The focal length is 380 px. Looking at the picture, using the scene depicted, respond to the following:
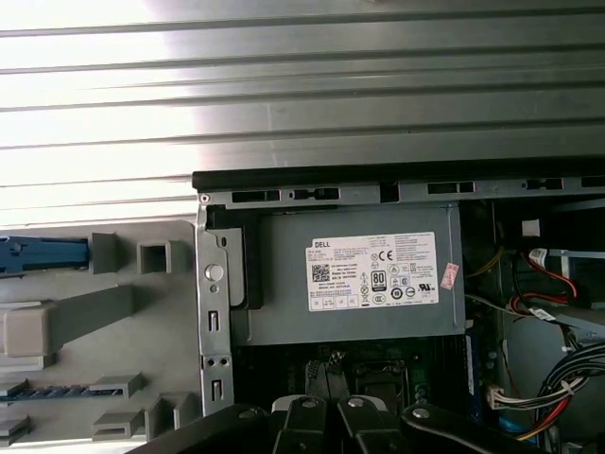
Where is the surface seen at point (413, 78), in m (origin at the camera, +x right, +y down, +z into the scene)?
(0.114, -0.157, 0.382)

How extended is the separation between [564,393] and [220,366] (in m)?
0.29

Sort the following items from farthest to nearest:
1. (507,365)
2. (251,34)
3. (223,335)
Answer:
1. (251,34)
2. (507,365)
3. (223,335)

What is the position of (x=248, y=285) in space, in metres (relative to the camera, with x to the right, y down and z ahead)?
(-0.030, 0.030, 0.207)

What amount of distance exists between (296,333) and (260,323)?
2.2 cm

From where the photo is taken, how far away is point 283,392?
0.35 meters

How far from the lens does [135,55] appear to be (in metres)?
0.38

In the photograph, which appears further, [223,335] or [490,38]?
[490,38]

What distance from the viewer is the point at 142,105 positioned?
376 mm

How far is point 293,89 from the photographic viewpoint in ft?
1.25

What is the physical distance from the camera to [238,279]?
0.21 meters

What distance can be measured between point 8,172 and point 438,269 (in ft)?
1.36

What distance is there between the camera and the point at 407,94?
0.38 metres

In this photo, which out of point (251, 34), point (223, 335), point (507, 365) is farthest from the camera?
point (251, 34)

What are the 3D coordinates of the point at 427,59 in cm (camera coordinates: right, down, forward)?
(12.9, -17.7, 38.3)

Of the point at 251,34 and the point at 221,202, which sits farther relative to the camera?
the point at 251,34

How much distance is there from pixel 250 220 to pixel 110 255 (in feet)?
0.70

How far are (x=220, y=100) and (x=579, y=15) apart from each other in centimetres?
38.5

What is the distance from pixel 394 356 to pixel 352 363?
42 mm

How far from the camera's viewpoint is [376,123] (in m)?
0.38

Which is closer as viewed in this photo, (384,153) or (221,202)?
(221,202)

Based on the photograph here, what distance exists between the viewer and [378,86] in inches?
15.01

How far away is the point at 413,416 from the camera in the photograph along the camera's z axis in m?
0.10
